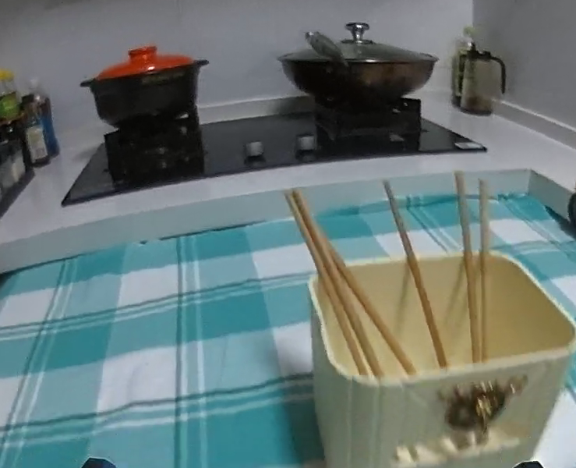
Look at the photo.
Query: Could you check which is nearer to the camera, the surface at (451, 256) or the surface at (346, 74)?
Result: The surface at (451, 256).
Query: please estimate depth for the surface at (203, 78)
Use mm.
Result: Roughly 1149 mm.
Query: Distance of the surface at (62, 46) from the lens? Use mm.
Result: Roughly 1029 mm.
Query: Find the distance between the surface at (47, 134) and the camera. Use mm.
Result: Roughly 1039 mm.
